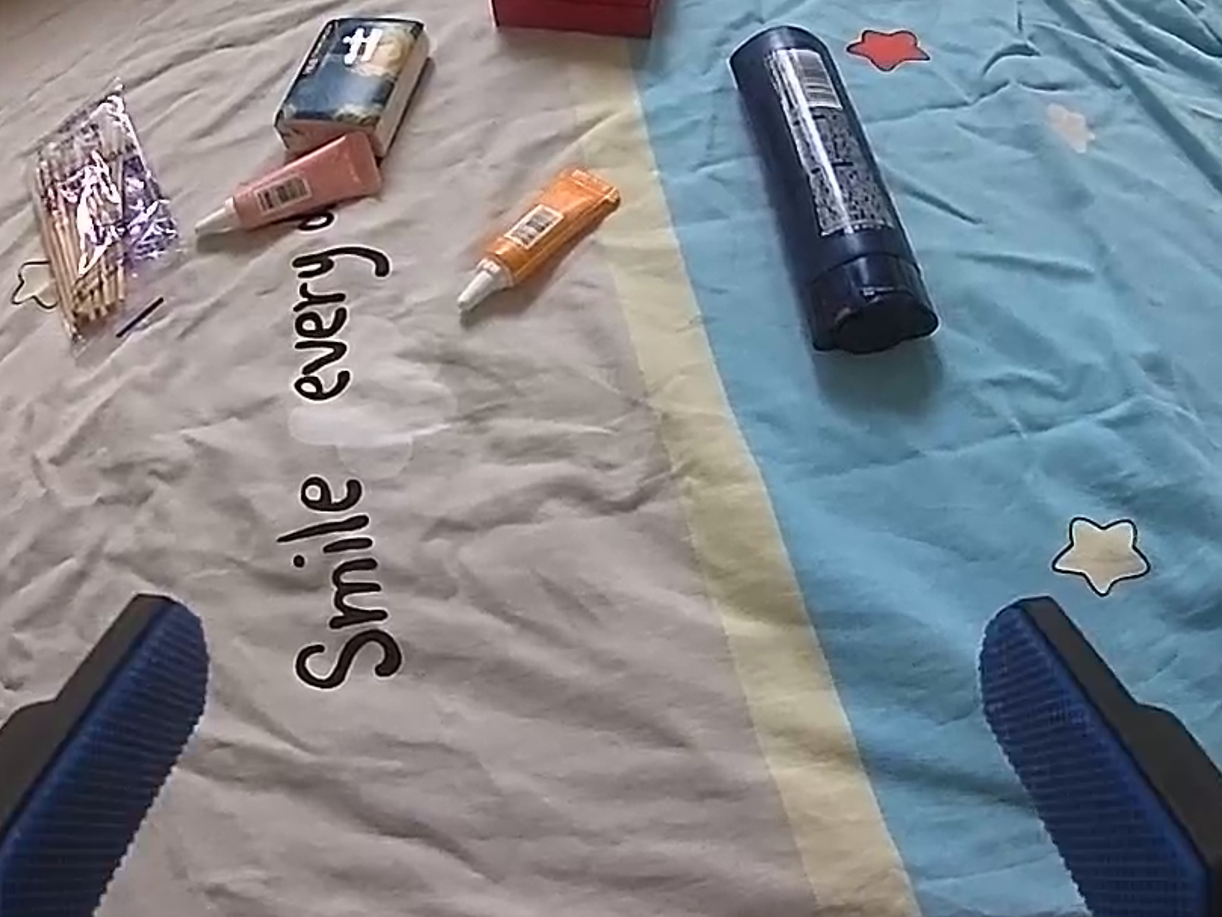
Q: Should the camera pan right to bring the dark blue bottle located at (852, 261) to the centre of the shot?
A: yes
Q: Would shifting the pink tube a little to the right in the picture bring it closer to the dark blue bottle located at (852, 261) there?
A: yes
Q: Gust hitting the pink tube on its outward-facing side: would it move left or right in the photo?
A: right
